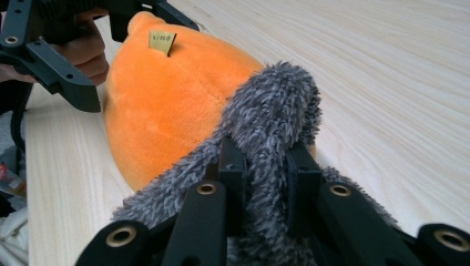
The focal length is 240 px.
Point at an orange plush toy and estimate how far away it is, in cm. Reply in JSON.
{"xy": [170, 91], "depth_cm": 13.3}
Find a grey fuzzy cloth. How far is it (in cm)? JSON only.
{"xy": [269, 119], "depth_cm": 8.5}
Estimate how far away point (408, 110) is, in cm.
21.4
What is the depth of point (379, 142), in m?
0.20
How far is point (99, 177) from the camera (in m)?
0.22
